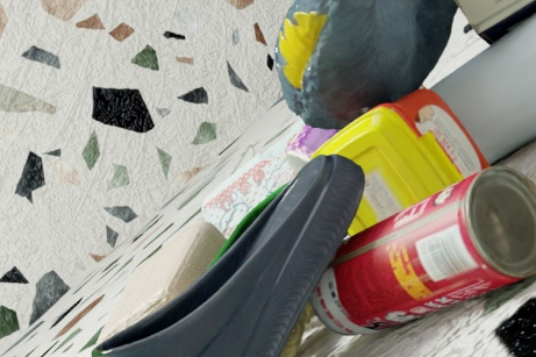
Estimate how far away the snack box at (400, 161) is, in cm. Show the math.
Opposite edges: (348, 233), (488, 162)
Actual span ≈ 9.3 cm
Apparent span = √((488 - 348)² + (233 - 162)²) = 157 px
Focal length ≈ 1070 px
Depth = focal length × actual span / apparent span = 1070 × 9.3 / 157 = 63.4 cm
